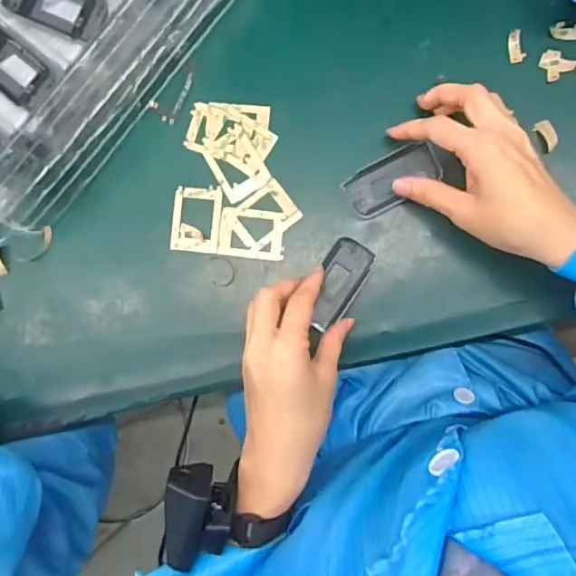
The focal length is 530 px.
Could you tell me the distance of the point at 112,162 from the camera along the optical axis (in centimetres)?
44.7

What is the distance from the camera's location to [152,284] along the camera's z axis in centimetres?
44.4

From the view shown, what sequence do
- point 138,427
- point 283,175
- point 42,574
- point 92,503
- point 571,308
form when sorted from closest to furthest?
point 571,308 < point 283,175 < point 42,574 < point 92,503 < point 138,427

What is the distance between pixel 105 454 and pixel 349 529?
0.52 m

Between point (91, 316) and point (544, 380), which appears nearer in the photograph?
point (91, 316)

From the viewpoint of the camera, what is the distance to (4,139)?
1.223 ft

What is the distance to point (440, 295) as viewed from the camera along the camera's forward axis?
424mm

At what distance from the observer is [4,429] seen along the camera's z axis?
0.45 metres

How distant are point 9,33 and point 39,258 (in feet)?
0.58

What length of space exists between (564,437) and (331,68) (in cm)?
32.3

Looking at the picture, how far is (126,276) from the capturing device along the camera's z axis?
44.7 centimetres

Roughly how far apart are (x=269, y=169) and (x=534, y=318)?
0.787 feet

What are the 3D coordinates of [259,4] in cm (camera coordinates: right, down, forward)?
(-2.4, -23.8, 44.1)

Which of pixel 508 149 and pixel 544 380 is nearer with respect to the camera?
pixel 508 149

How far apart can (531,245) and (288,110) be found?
0.715ft

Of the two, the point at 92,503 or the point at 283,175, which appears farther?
the point at 92,503

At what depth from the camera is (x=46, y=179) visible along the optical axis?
0.41m

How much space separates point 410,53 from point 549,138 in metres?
0.13

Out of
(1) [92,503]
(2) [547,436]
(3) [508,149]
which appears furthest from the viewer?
(1) [92,503]

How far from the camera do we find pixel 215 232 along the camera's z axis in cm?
43.9

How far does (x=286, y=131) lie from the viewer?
0.43 metres

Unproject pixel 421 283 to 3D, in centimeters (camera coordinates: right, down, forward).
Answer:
(10.7, -0.4, 42.1)

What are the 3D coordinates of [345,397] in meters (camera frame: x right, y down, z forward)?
(0.060, 0.113, 0.547)
